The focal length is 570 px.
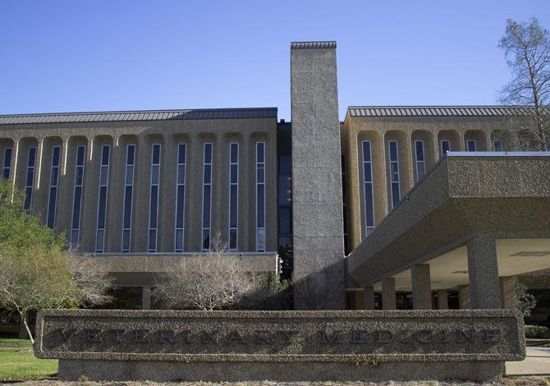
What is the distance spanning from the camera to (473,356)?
11.6 meters

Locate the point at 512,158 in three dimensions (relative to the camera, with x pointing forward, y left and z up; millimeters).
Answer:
(12945, -5422, 777)

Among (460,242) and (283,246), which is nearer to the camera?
(460,242)

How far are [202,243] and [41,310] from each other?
2979 centimetres

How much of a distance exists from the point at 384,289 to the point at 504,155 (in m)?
13.9

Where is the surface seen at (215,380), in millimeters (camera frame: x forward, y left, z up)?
(11922, 1251, -3941)

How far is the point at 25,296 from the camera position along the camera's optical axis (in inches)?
1019

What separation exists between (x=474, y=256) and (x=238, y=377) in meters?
6.24

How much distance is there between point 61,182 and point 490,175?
38.0 metres

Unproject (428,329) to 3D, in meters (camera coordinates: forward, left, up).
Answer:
(11.94, -3.22, -2.88)

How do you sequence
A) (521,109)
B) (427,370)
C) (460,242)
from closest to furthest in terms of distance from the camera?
(427,370) → (460,242) → (521,109)

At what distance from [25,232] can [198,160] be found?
15.5 meters

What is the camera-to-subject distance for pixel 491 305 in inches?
531

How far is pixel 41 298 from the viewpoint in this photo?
26.0m

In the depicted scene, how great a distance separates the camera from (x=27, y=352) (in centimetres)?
2575

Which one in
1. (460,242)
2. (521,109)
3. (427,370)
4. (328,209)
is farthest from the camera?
(328,209)

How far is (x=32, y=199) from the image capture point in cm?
4397

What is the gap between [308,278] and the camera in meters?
37.8

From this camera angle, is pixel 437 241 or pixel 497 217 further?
pixel 437 241

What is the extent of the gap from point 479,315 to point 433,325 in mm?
999

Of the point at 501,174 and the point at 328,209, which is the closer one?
the point at 501,174

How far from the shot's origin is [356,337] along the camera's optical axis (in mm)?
12000

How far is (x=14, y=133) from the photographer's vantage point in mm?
45062
